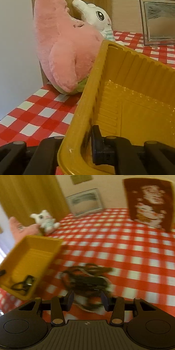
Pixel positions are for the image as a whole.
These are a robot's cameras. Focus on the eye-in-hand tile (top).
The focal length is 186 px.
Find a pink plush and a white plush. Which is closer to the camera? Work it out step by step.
Pink plush: at (60, 38), depth ≈ 32.8 cm
White plush: at (98, 18), depth ≈ 47.8 cm
Compare the depths: 32.8 < 47.8
Closer: pink plush
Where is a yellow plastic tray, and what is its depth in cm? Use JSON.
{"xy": [152, 80], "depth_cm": 31.2}
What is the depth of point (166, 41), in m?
0.64
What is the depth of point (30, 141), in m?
0.27
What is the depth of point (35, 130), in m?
0.30
